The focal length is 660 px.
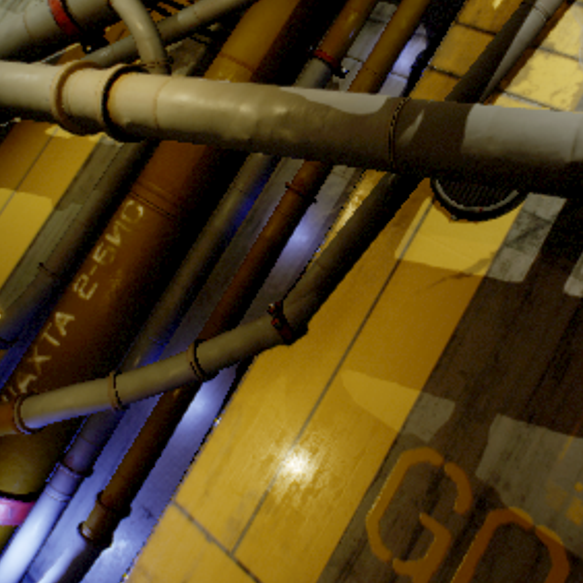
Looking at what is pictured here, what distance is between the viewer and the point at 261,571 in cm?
508

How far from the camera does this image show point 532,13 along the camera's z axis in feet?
14.7

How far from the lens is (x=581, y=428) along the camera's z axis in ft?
13.8

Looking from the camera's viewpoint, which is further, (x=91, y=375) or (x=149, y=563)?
(x=91, y=375)

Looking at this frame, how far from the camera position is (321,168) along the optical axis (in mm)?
5724

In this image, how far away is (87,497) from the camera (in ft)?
21.5

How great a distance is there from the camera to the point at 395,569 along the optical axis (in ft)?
15.1

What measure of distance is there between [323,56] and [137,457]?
3802mm

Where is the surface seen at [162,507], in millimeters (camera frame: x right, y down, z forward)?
(-1034, 1763, 6140)

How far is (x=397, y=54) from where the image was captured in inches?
224

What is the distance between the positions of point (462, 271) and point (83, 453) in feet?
11.8

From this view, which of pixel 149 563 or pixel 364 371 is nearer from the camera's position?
pixel 364 371

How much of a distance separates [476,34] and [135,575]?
199 inches

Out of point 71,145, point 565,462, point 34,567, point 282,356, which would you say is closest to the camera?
point 565,462

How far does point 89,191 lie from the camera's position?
22.6 ft

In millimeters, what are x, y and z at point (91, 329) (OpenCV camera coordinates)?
(-1693, 276, 6188)

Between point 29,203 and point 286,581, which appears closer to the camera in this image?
point 286,581

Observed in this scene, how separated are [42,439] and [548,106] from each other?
510 cm

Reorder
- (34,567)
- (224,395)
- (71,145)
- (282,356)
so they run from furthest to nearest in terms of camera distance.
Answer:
(71,145)
(34,567)
(224,395)
(282,356)

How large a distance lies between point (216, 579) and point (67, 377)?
217cm

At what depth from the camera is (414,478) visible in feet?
15.3

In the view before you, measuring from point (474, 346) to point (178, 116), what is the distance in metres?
2.72

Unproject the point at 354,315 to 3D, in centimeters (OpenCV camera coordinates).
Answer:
(51, 15, 516)
